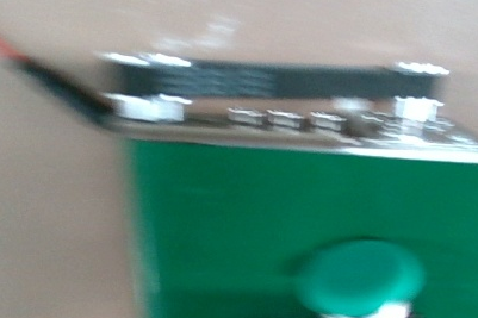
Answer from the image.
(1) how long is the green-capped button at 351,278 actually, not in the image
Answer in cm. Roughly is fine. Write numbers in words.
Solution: five centimetres
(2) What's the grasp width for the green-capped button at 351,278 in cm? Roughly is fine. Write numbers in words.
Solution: three centimetres
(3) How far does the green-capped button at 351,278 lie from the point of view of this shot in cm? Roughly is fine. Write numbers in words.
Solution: eighteen centimetres
